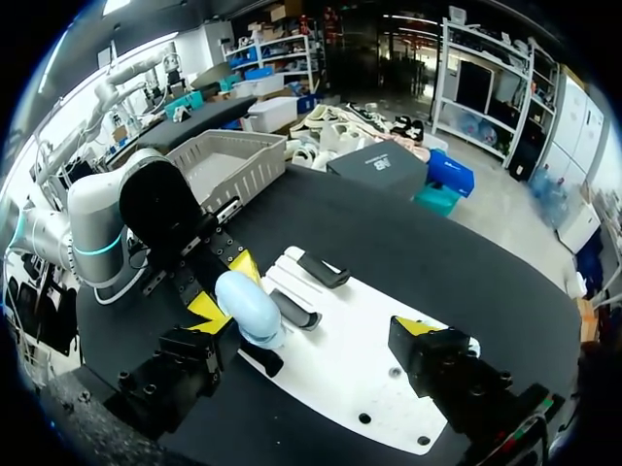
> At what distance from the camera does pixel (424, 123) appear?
240.0cm
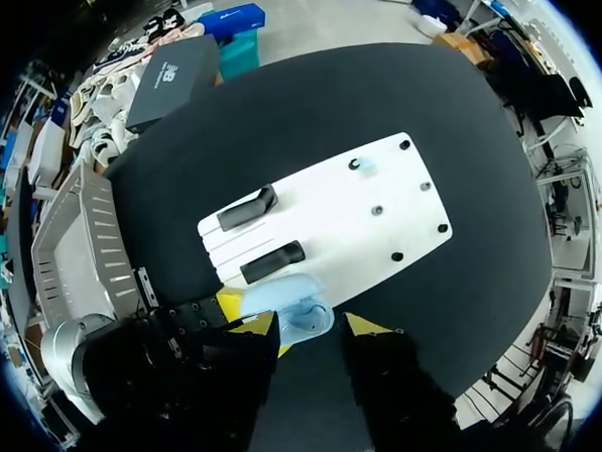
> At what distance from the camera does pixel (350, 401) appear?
23.4cm
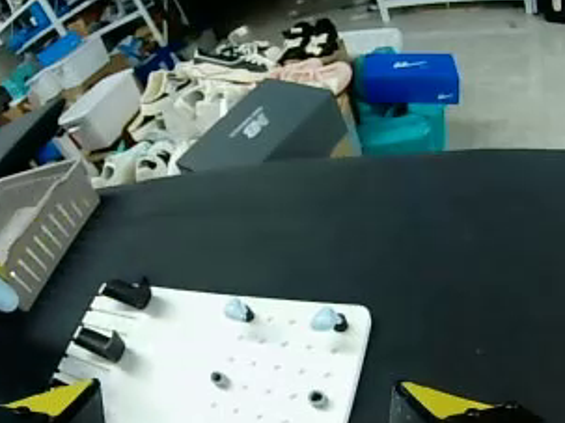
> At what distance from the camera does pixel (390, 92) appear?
123.6cm
